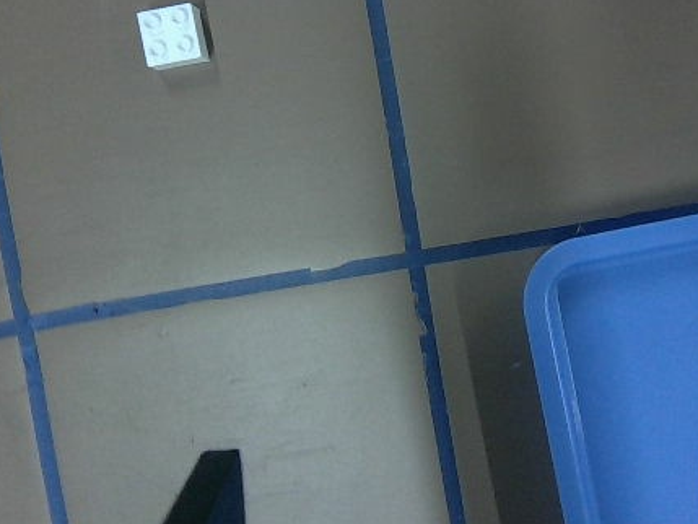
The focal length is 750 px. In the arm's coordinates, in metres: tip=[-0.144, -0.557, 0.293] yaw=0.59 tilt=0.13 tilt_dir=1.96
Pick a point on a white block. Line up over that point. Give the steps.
White block: pixel (171, 30)
Going straight down, the gripper lands at: (423, 292)
Offset right in the picture: about -0.141 m
Offset up in the picture: about 0.157 m
Picture right, in the arm's axes = (cos(yaw), sin(yaw)) = (cos(0.59), sin(0.59)) = (0.831, 0.556)
Picture up, in the arm's axes = (-sin(yaw), cos(yaw)) = (-0.556, 0.831)
Move = offset right * picture right + offset up * picture up = -0.141 * (0.831, 0.556) + 0.157 * (-0.556, 0.831) = (-0.204, 0.052) m
Goal = tip + move = (-0.144, -0.557) + (-0.204, 0.052) = (-0.348, -0.505) m
Length of the move = sqrt((-0.204)^2 + 0.052^2) = 0.211 m
Lined up to begin with (within 0.02 m)? 0.211 >= 0.02, so no
